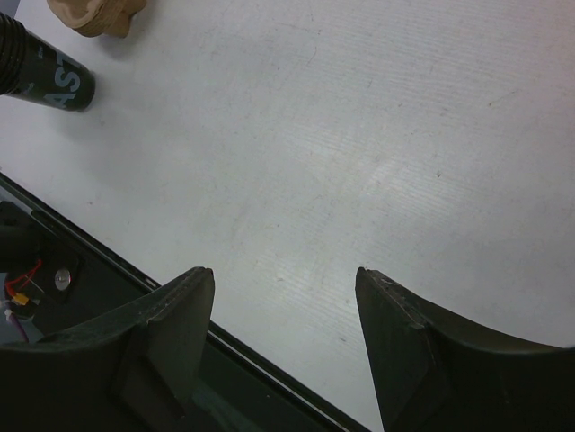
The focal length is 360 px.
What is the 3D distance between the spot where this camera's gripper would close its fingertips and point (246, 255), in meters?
0.216

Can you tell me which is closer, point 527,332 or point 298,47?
point 527,332

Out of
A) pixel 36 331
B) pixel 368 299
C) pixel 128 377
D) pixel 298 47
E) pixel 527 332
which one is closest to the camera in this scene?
pixel 128 377

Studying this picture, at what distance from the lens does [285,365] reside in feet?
1.096

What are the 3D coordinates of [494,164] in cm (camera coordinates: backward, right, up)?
(-27.9, 16.6, 4.0)

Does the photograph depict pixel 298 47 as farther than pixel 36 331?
No

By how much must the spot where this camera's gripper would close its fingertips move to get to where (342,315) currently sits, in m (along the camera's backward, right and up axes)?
(-0.167, 0.054, -0.071)

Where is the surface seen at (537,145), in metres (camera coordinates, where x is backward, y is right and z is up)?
(-0.268, 0.193, 0.053)

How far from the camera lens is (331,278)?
324mm

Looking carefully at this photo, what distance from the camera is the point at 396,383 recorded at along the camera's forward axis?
0.095 metres

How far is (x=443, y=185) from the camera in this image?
29.2 cm

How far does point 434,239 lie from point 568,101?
142 millimetres

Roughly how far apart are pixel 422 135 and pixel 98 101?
416mm

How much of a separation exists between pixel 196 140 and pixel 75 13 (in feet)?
0.709

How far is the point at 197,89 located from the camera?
40.6 centimetres

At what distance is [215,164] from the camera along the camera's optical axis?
1.269 ft

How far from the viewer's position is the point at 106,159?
0.456m

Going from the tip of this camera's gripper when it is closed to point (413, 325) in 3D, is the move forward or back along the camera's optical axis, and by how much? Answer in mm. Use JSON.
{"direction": "back", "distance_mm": 67}

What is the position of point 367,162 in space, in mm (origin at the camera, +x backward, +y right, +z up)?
(-320, 74, 47)

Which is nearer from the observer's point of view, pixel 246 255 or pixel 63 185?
pixel 246 255

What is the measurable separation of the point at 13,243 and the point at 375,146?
18.00 inches

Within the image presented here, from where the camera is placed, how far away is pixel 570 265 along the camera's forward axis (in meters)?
0.253

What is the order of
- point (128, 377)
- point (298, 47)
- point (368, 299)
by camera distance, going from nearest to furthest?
point (128, 377) < point (368, 299) < point (298, 47)

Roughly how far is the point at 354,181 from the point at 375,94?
0.270 ft

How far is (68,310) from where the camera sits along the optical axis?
457 mm

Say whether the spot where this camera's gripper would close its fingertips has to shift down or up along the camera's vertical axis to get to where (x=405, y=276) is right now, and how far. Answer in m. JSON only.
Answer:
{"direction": "down", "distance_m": 0.033}

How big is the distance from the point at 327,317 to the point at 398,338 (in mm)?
236
